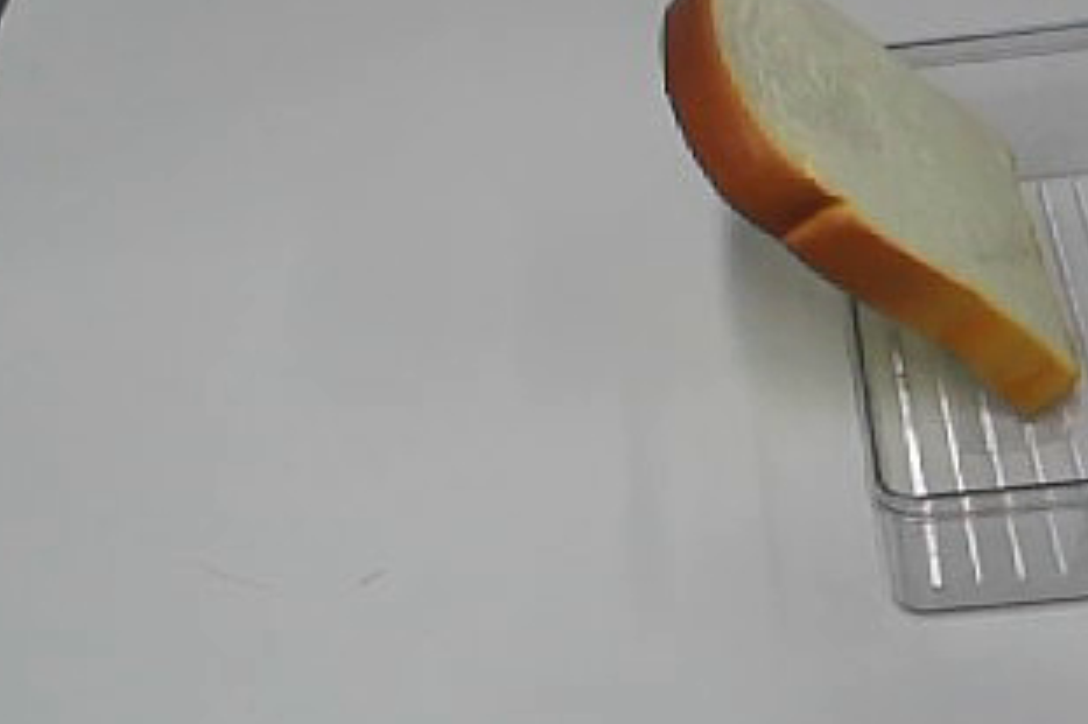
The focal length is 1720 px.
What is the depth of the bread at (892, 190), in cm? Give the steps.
Actual size ~ 13.9 cm
Edges: (666, 20), (1069, 323)
Size in the image = sqrt((1069 - 666)**2 + (323 - 20)**2) = 504 px
Depth = focal length * actual size / size in the image = 1720 * 13.9 / 504 = 47.4 cm
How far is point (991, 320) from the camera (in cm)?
46.1
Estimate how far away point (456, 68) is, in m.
0.623
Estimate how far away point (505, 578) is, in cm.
46.7
